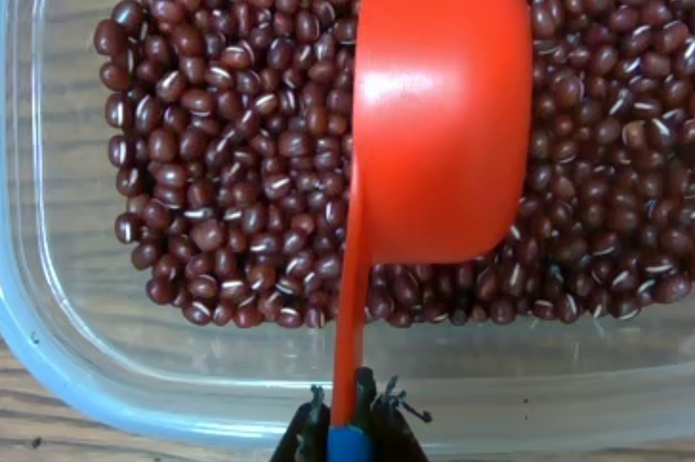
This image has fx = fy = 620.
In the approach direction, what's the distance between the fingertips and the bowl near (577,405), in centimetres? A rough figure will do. approximately 6 cm
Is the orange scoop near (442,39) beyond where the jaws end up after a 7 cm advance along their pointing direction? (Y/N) N
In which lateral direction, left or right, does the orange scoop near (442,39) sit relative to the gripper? right
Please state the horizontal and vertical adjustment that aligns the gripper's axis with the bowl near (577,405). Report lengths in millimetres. right 57 mm, down 46 mm
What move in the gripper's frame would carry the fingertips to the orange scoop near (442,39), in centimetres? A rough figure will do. right 1 cm, up 5 cm, forward 3 cm
